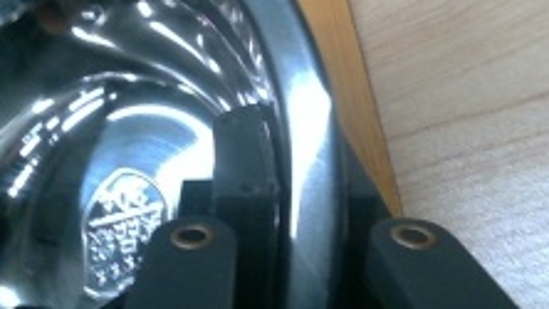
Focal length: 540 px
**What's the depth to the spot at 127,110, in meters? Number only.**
0.154

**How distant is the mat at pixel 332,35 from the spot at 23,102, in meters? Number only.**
0.097

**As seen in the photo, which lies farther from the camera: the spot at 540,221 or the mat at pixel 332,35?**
mat at pixel 332,35

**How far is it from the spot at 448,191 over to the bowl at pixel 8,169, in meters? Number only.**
0.128

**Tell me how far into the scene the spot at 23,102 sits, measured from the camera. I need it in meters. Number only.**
0.161

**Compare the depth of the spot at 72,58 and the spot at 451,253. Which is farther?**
spot at 72,58

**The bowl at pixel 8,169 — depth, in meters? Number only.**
0.162

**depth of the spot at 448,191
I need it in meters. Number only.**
0.119

